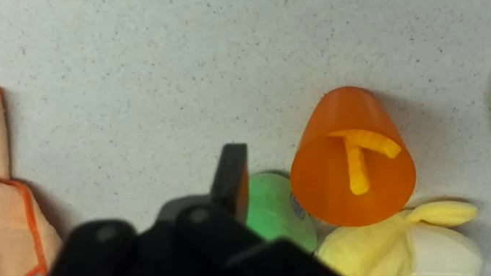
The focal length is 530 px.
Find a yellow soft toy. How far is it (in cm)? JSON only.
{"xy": [407, 246], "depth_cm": 40.6}
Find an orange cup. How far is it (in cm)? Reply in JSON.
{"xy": [349, 110], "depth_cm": 34.7}
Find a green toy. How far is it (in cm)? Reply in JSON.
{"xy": [277, 217], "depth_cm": 39.1}
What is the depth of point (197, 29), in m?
0.380
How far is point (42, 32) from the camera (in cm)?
39.1
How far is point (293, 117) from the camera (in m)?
0.408
